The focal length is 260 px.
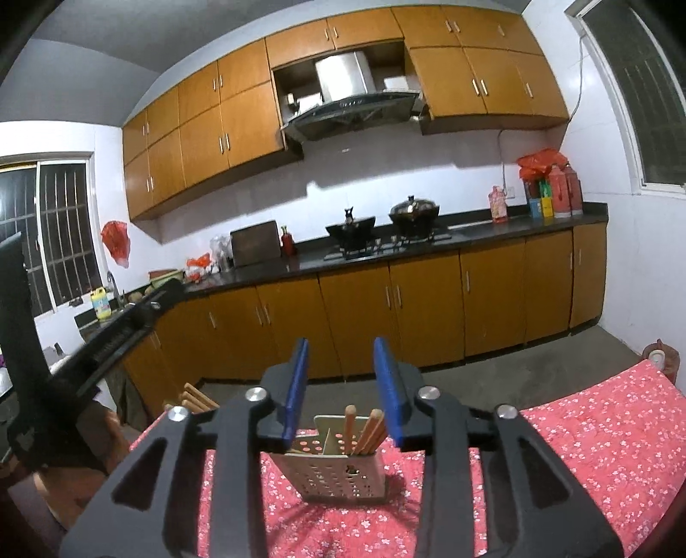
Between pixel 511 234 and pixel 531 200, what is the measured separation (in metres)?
0.604

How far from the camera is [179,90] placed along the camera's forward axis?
4.546 feet

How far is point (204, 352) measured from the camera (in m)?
1.696

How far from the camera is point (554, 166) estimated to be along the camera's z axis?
3.953 feet

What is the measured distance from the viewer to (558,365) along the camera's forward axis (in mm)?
1086

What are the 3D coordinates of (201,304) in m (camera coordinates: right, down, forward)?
(-0.935, 0.161, 1.576)

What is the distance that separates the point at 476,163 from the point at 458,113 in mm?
493

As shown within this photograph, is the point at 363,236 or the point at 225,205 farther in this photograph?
the point at 225,205

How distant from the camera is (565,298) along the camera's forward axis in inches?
47.39

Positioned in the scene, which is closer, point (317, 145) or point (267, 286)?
point (267, 286)

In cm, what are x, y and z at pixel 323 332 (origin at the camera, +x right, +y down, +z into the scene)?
(-10.4, 30.0, 148.8)

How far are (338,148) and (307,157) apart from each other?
24.1 cm

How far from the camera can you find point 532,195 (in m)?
1.486

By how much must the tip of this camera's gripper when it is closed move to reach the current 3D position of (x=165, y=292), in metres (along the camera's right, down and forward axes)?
(-0.127, -0.028, 0.028)

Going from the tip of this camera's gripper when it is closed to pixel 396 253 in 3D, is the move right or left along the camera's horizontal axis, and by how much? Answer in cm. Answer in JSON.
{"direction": "right", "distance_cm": 27.5}

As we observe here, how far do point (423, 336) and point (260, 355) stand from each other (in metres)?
1.020

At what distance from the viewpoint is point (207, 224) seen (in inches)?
80.54

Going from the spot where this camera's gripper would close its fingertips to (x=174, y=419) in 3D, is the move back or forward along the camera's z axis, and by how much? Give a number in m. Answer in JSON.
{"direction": "back", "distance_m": 0.070}

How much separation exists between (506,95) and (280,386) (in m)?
1.926

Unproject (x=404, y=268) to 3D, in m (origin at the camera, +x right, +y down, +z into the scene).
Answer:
(0.316, -0.059, 1.322)

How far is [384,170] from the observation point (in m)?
1.736

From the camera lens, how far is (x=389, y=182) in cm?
175.2

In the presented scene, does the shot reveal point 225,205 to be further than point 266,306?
Yes

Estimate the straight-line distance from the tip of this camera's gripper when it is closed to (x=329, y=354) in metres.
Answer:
1.459

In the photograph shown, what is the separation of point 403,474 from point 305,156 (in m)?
1.945
